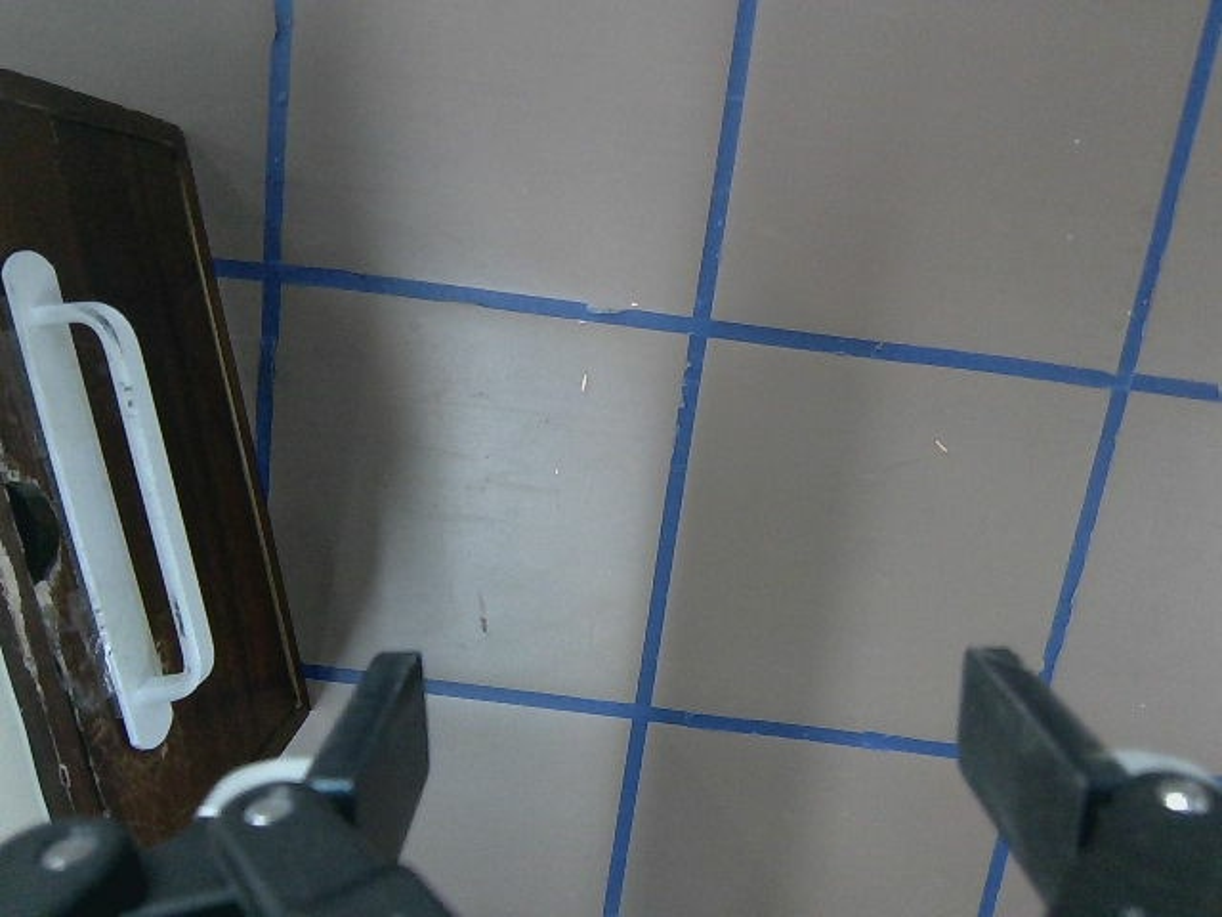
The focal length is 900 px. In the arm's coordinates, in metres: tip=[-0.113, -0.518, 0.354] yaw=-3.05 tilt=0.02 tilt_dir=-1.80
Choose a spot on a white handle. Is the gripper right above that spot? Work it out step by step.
White handle: at (41, 310)
Where the gripper would land: (657, 405)
Offset right in the image ~ -0.233 m
Offset up in the image ~ 0.061 m
Image right, in the arm's axes = (cos(yaw), sin(yaw)) = (cos(-3.05), sin(-3.05)) = (-0.996, -0.091)
Image up, in the arm's axes = (-sin(yaw), cos(yaw)) = (0.091, -0.996)
Move = offset right * image right + offset up * image up = -0.233 * (-0.996, -0.091) + 0.061 * (0.091, -0.996) = (0.238, -0.040) m
Target = tip + move = (-0.113, -0.518) + (0.238, -0.040) = (0.125, -0.558) m
Distance to move = sqrt(0.238**2 + (-0.040)**2) = 0.241 m
Lined up (within 0.02 m)? 0.241 >= 0.02, so no
